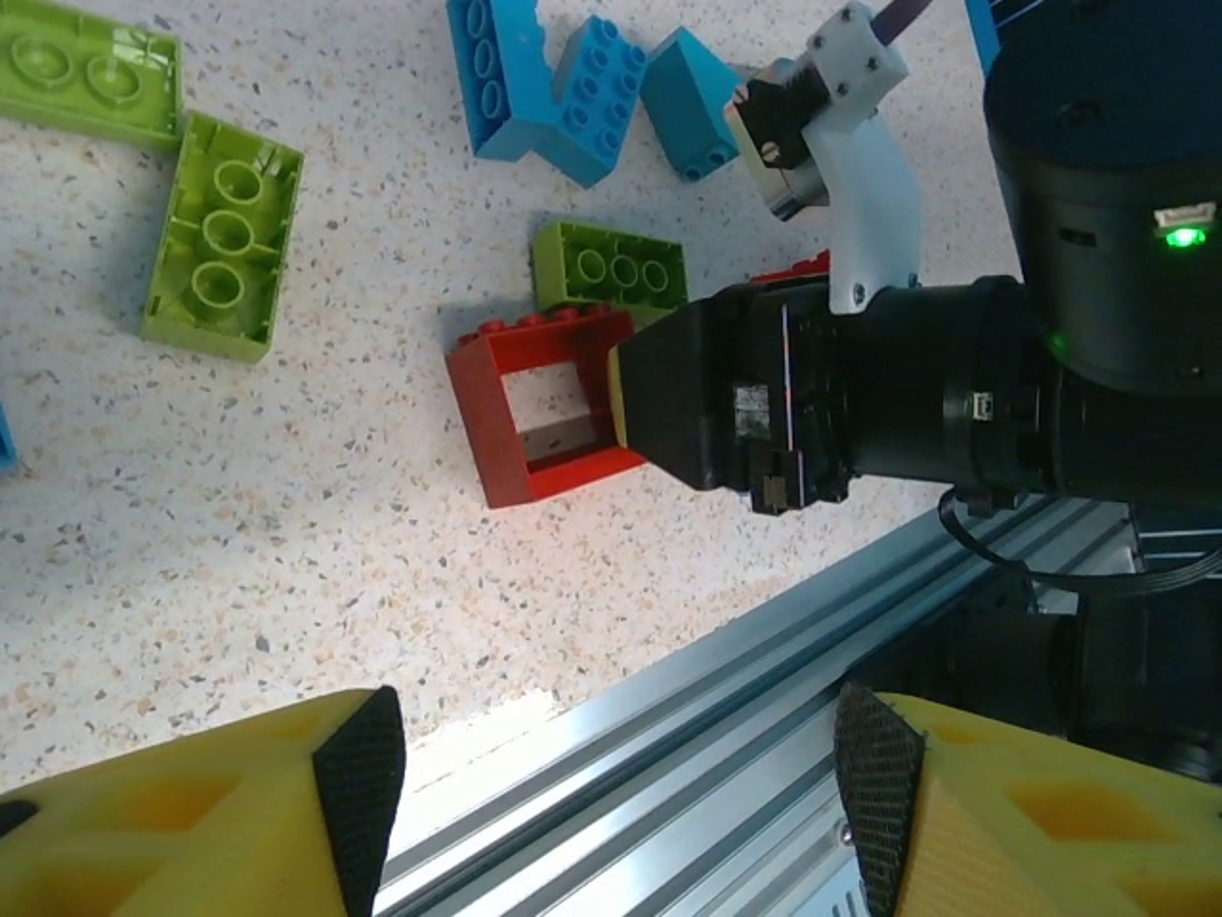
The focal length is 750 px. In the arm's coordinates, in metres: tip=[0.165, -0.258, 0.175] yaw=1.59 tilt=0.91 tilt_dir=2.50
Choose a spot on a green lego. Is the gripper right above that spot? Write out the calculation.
Green lego: pixel (218, 272)
Going straight down, the gripper lands at: (279, 657)
Gap right in the picture ≈ -0.032 m
Gap up in the picture ≈ 0.107 m
Picture right, in the arm's axes = (cos(yaw), sin(yaw)) = (cos(1.59), sin(1.59)) = (-0.019, 1.000)
Picture up, in the arm's axes = (-sin(yaw), cos(yaw)) = (-1.000, -0.019)
Move = gap right × picture right + gap up × picture up = -0.032 × (-0.019, 1.000) + 0.107 × (-1.000, -0.019) = (-0.106, -0.034) m
Target = tip + move = (0.165, -0.258) + (-0.106, -0.034) = (0.059, -0.292) m
Distance to move = √((-0.106)² + (-0.034)²) = 0.111 m
Lined up (within 0.02 m)? 0.111 ≥ 0.02, so no
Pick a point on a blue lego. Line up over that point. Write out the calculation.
Blue lego: pixel (690, 85)
Going straight down, the gripper lands at: (279, 657)
Gap right in the picture ≈ 0.140 m
Gap up in the picture ≈ 0.241 m
Picture right, in the arm's axes = (cos(yaw), sin(yaw)) = (cos(1.59), sin(1.59)) = (-0.019, 1.000)
Picture up, in the arm's axes = (-sin(yaw), cos(yaw)) = (-1.000, -0.019)
Move = gap right × picture right + gap up × picture up = 0.140 × (-0.019, 1.000) + 0.241 × (-1.000, -0.019) = (-0.244, 0.135) m
Target = tip + move = (0.165, -0.258) + (-0.244, 0.135) = (-0.079, -0.123) m
Distance to move = √((-0.244)² + 0.135²) = 0.279 m
Lined up to begin with (within 0.02 m)? 0.279 ≥ 0.02, so no
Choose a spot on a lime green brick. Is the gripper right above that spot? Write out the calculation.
Lime green brick: pixel (587, 262)
Going straight down, the gripper lands at: (279, 657)
Gap right in the picture ≈ 0.095 m
Gap up in the picture ≈ 0.148 m
Picture right, in the arm's axes = (cos(yaw), sin(yaw)) = (cos(1.59), sin(1.59)) = (-0.019, 1.000)
Picture up, in the arm's axes = (-sin(yaw), cos(yaw)) = (-1.000, -0.019)
Move = gap right × picture right + gap up × picture up = 0.095 × (-0.019, 1.000) + 0.148 × (-1.000, -0.019) = (-0.150, 0.092) m
Target = tip + move = (0.165, -0.258) + (-0.150, 0.092) = (0.015, -0.166) m
Distance to move = √((-0.150)² + 0.092²) = 0.176 m
Lined up (within 0.02 m)? 0.176 ≥ 0.02, so no
